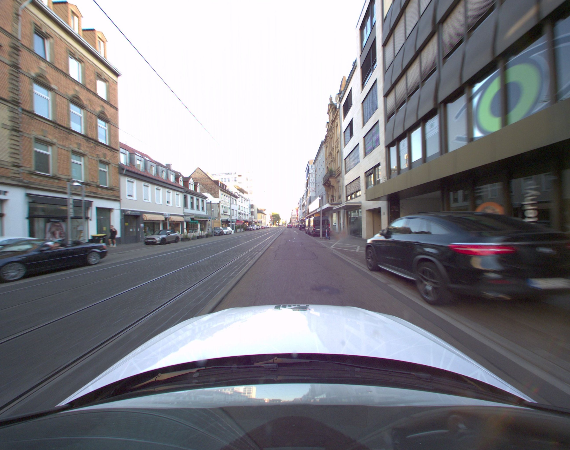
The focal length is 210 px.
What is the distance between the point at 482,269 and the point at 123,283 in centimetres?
768

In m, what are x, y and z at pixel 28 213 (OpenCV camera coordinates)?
(-16.33, -0.65, 13.38)

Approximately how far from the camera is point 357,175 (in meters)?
21.0

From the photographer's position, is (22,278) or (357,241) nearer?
(22,278)

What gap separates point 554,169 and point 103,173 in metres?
27.3

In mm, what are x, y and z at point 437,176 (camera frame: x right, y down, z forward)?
(5289, -1663, 7571)

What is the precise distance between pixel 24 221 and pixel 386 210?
75.5 ft

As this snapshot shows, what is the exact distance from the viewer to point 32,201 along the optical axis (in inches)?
534

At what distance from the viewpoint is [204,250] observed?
13217 millimetres

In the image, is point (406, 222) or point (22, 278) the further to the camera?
point (22, 278)

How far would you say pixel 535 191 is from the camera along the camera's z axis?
19.8 ft

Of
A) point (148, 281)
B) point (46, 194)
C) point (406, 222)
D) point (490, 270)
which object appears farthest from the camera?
point (46, 194)

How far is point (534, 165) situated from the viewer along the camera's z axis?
20.1 feet

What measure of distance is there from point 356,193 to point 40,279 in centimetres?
2172

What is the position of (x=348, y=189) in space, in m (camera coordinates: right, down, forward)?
(6.85, -3.88, 24.62)

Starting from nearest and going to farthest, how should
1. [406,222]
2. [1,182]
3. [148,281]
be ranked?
[406,222] < [148,281] < [1,182]

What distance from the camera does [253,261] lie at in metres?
8.66

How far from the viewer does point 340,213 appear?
96.7 ft

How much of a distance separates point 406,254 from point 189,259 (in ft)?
28.4

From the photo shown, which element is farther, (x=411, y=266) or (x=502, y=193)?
(x=502, y=193)

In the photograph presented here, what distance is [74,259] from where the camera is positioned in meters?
8.56

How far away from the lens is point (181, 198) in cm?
3245

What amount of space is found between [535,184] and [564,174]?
1.85ft
